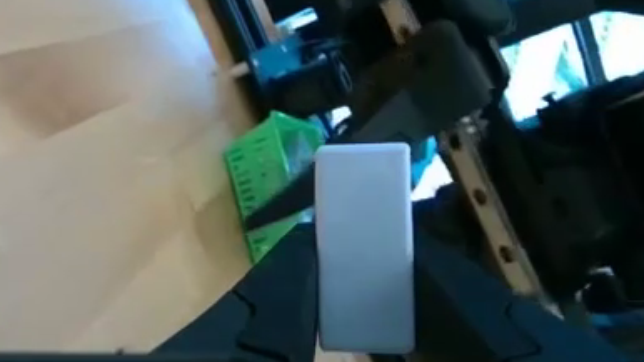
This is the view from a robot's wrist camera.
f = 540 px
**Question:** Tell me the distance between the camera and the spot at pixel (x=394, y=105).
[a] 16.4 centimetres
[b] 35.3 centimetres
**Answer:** [a]

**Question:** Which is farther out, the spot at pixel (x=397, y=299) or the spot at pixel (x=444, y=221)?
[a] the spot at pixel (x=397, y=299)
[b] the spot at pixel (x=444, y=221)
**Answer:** [b]

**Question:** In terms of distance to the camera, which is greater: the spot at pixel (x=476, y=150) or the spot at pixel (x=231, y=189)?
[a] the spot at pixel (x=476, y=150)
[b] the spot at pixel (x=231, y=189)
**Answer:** [b]

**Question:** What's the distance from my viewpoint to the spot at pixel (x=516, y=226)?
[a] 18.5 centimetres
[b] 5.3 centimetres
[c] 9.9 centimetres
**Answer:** [a]

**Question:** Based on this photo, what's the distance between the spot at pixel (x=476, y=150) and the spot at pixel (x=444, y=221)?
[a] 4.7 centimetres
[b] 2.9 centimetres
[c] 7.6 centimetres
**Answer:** [b]

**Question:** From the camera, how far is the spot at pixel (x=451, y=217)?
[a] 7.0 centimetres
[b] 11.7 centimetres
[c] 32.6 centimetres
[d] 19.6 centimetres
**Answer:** [d]

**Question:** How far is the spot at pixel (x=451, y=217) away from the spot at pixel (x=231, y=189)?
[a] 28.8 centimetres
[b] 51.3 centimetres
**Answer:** [a]

